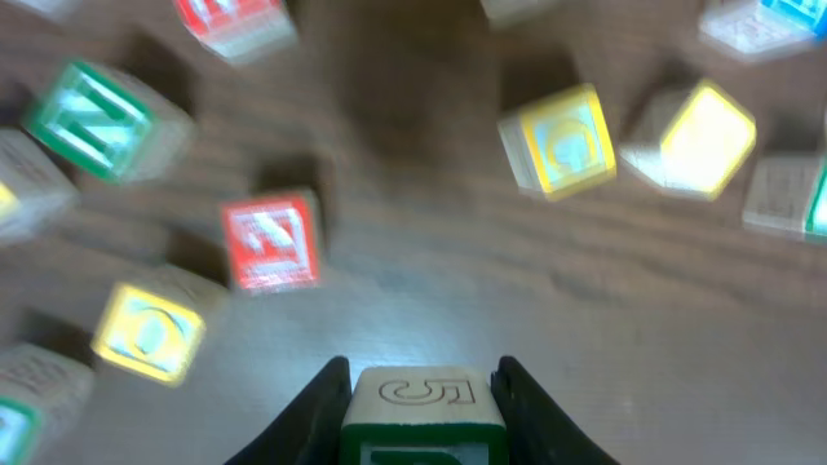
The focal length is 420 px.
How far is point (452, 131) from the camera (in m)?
0.177
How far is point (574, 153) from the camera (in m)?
0.153
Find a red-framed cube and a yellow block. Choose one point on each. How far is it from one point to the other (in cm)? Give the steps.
Red-framed cube: pixel (272, 224), depth ≈ 14.7 cm
Yellow block: pixel (150, 331), depth ≈ 14.9 cm
Difference in the image plane ≈ 5.9 cm
Depth difference = 14.9 − 14.7 = 0.2 cm
Distance = √(difference in the image plane² + depth difference²) = √(5.9² + 0.2²) = 5.9 cm
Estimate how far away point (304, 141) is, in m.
0.172
